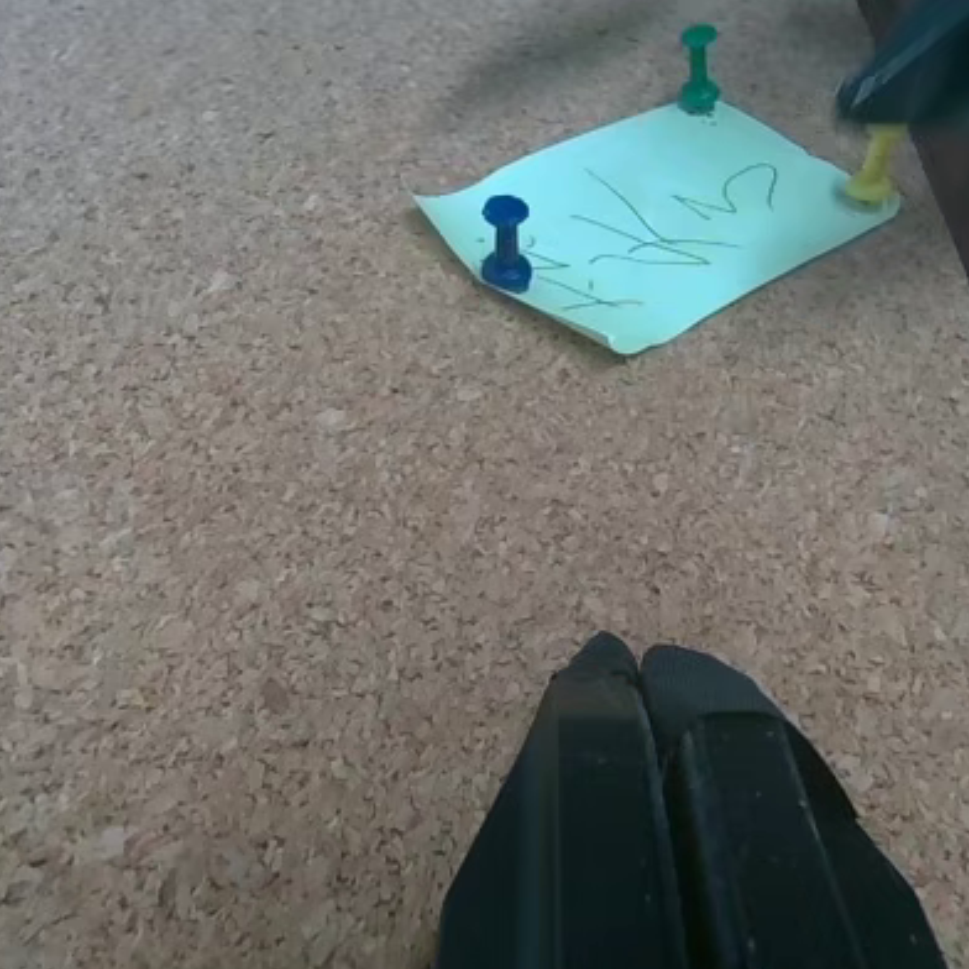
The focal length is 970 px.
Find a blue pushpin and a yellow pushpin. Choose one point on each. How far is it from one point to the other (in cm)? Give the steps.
Blue pushpin: pixel (505, 270), depth ≈ 14.6 cm
Yellow pushpin: pixel (868, 189), depth ≈ 16.8 cm
Offset across the image ≈ 6.6 cm
Depth offset = 16.8 − 14.6 = 2.2 cm
Total distance = √(offset across the image² + depth offset²) = √(6.6² + 2.2²) = 7.0 cm
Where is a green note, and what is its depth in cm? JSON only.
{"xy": [666, 213], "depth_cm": 16.4}
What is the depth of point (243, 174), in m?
0.166
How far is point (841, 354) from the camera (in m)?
0.145
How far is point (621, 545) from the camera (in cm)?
12.0
